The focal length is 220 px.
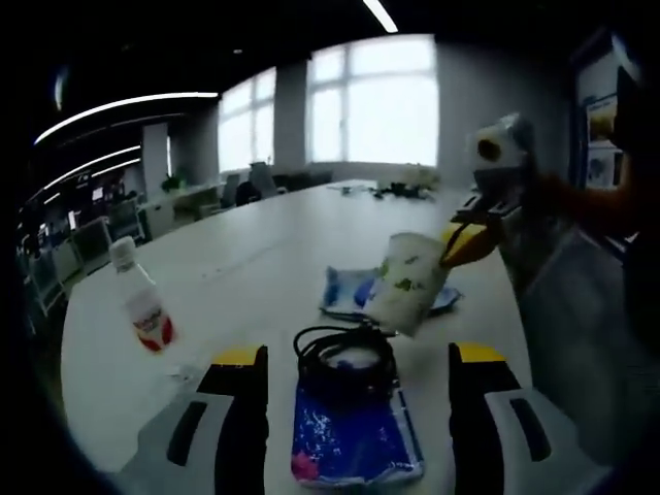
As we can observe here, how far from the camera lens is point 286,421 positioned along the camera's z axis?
160 mm

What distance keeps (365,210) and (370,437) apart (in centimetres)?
83.1

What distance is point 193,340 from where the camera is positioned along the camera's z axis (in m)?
0.239

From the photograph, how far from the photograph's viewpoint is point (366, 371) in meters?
0.184

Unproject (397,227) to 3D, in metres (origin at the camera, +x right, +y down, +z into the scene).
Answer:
(0.147, -0.087, 0.698)

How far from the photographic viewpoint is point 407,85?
1.876 m

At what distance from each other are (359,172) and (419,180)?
3.762ft

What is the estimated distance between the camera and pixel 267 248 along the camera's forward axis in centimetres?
54.0

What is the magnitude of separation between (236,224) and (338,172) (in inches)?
85.10

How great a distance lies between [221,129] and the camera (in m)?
3.369

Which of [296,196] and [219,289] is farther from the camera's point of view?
[296,196]

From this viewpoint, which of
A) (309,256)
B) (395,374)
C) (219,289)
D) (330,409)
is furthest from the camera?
(309,256)

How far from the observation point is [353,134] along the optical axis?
7.952 ft

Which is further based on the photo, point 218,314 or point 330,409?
point 218,314

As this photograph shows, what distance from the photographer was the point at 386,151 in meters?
2.333

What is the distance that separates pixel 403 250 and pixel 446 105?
2.449 meters

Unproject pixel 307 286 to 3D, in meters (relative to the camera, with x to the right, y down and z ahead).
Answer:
(-0.080, 0.057, 0.384)

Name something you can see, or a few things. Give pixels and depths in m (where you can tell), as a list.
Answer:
- glossy blue packet [356, 443]
- table [258, 258]: 0.488 m
- white paper cup [405, 281]: 0.174 m
- coiled black cable [345, 356]
- clear plastic bottle [142, 299]
